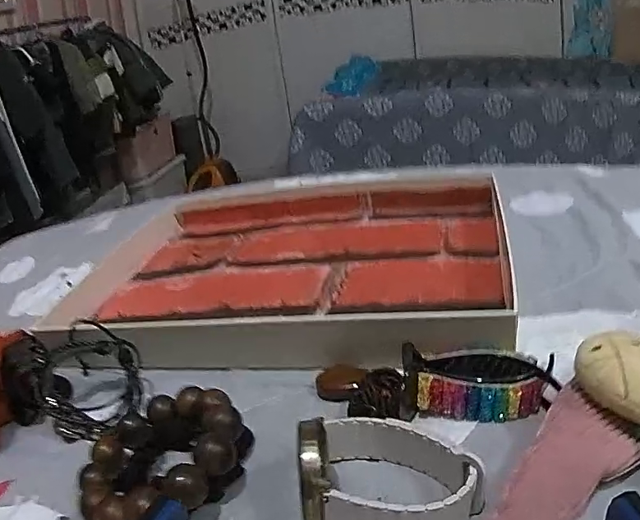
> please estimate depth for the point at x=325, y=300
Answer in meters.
around 0.346 m
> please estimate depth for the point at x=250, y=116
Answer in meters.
around 3.568 m
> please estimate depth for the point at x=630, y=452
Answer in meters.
around 0.161 m
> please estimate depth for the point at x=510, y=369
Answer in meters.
around 0.221 m
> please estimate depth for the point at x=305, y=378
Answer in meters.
around 0.273 m
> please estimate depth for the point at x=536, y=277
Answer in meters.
around 0.325 m
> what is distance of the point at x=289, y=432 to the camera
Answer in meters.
around 0.237 m
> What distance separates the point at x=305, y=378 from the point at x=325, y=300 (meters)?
around 0.083 m
